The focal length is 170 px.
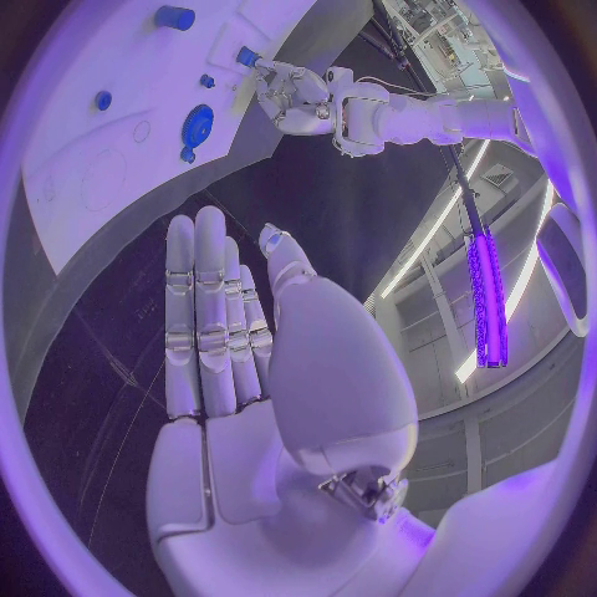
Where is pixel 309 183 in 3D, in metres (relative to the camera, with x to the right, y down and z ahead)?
(0.106, -0.588, 0.975)

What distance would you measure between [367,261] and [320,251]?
1.292 ft

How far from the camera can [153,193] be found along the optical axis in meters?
0.204

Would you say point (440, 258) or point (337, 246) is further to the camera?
point (440, 258)

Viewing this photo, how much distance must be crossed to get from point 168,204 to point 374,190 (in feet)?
3.843

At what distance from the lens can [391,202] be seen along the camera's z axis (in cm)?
101.2

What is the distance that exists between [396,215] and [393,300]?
226.0 centimetres

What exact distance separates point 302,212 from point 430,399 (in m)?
2.844

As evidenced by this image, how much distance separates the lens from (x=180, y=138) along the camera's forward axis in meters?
0.181

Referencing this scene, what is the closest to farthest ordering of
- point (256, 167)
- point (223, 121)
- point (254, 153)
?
point (223, 121) → point (254, 153) → point (256, 167)

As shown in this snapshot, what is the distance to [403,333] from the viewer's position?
8.145ft

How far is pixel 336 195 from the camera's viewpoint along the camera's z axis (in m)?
1.008

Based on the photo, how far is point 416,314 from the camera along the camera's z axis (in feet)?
7.910

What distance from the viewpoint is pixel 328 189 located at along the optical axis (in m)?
0.989

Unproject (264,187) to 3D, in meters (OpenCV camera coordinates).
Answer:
(-0.183, -0.581, 0.994)

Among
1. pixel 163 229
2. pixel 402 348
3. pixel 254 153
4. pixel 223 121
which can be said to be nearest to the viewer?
pixel 223 121

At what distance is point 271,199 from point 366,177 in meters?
0.644

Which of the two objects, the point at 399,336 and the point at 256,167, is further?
the point at 399,336

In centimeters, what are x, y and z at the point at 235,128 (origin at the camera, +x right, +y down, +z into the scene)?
(-13.2, -31.6, 30.1)

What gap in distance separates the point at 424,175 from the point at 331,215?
79.8 centimetres

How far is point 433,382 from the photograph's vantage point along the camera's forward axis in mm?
1964

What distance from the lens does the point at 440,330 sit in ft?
6.793

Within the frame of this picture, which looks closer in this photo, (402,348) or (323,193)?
(323,193)
